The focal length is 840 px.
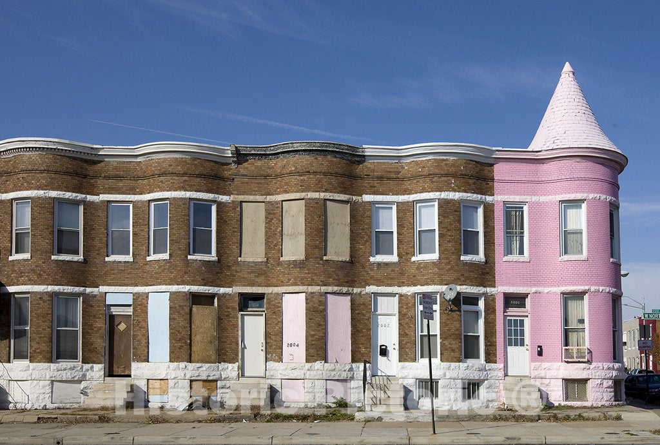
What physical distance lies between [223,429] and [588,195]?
42.4 feet

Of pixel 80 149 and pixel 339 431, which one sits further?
pixel 80 149

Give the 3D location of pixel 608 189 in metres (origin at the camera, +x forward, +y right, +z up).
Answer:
(26.09, 8.59, 1.03)

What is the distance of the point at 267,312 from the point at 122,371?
15.8 ft

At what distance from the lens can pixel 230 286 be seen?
25.8 meters

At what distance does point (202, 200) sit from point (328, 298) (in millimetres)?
4883

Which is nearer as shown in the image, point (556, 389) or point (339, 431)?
point (339, 431)

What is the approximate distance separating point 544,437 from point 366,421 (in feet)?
16.9

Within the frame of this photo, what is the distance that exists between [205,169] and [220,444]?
9608mm

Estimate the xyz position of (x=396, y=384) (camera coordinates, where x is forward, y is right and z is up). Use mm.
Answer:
(24797, 1958, -4739)

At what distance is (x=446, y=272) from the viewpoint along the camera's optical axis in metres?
25.3

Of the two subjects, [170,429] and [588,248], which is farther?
[588,248]

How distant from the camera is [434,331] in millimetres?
25453

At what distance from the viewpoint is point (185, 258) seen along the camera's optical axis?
25.5 metres

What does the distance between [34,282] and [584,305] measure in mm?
16610

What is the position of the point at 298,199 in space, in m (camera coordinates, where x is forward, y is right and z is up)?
(25.81, -0.96, 0.70)

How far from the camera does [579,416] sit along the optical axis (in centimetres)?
2309

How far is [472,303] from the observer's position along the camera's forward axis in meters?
25.7

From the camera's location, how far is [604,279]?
25.6 meters

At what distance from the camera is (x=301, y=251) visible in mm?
25656

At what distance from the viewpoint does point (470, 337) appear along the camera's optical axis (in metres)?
25.5
